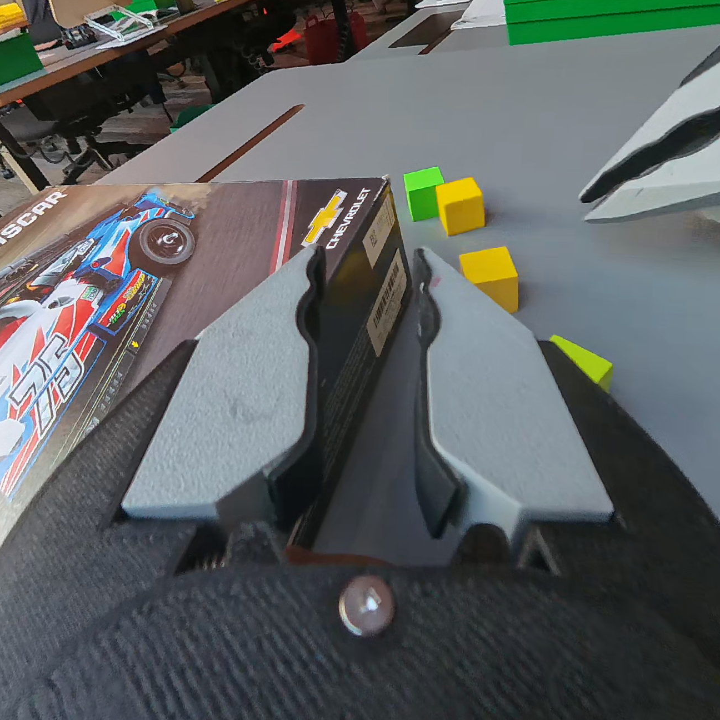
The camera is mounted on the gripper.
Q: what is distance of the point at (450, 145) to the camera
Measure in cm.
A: 36.7 cm.
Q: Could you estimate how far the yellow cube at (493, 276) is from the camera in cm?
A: 21.6 cm.
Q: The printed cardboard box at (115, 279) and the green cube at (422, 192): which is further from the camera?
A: The green cube.
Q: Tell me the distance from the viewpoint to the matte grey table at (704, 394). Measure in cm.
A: 18.0 cm.
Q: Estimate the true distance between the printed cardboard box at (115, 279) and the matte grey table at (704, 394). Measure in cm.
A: 26.2 cm.
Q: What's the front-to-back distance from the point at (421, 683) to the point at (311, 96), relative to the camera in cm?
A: 49.5 cm.
